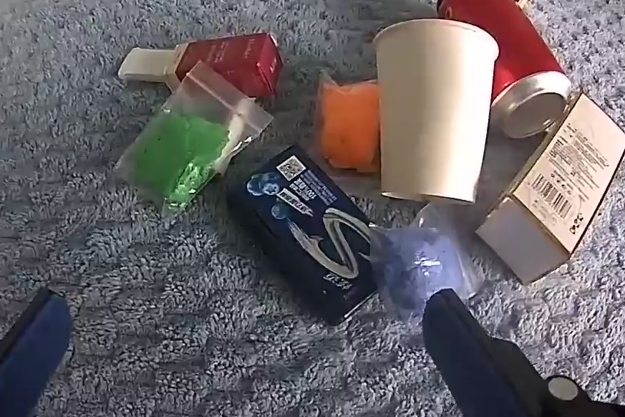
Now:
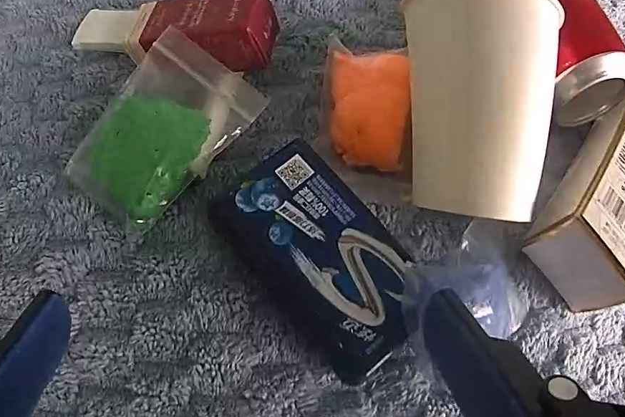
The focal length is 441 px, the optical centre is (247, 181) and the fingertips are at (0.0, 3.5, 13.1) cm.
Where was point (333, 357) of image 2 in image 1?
[320, 308]
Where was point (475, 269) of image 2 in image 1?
[423, 230]
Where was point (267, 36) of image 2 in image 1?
[273, 71]
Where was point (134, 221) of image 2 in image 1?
[168, 205]
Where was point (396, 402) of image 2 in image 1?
[372, 348]
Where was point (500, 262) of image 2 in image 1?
[457, 242]
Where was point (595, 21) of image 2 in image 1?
[535, 50]
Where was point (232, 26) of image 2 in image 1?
[246, 63]
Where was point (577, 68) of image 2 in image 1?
[514, 86]
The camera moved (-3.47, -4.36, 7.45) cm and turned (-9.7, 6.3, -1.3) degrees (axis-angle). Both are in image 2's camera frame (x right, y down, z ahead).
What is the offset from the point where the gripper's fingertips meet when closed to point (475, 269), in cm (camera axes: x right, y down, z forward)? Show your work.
Same point in image 1: (423, 230)
Lens distortion: too large to triangulate
Depth ≈ 13.7 cm
Right of the camera ≈ 7.9 cm
Down from the camera ≈ 3.1 cm
Offset = (right, down, depth) - fingertips = (7.9, 3.1, 13.7) - (0.0, 3.5, 13.1) = (7.9, -0.4, 0.6) cm
Would the fingertips close on that exact spot? no
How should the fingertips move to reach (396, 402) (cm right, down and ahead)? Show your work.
Same point in image 1: (372, 348)
Lens distortion: too large to triangulate
Depth ≈ 15.3 cm
Right of the camera ≈ 5.9 cm
Down from the camera ≈ 8.8 cm
Offset = (right, down, depth) - fingertips = (5.9, 8.8, 15.3) - (0.0, 3.5, 13.1) = (5.9, 5.3, 2.2) cm
Would the fingertips close on that exact spot? no
